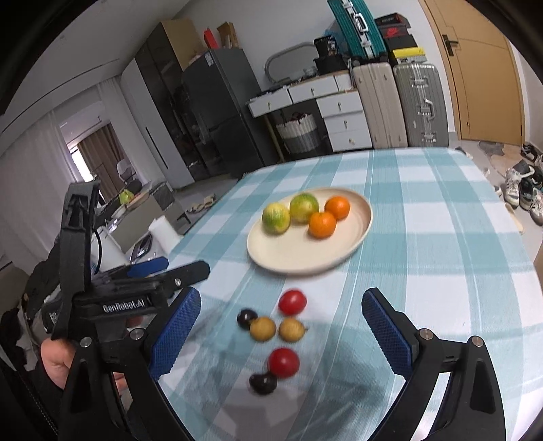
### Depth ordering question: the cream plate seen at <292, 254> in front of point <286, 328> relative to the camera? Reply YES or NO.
NO

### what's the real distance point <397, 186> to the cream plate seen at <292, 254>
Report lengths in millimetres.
237 millimetres

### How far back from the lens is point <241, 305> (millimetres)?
259 millimetres

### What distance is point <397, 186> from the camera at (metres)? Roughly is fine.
0.34 metres

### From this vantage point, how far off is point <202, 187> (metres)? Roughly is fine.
2.55 metres

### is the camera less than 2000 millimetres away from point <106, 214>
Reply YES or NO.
YES

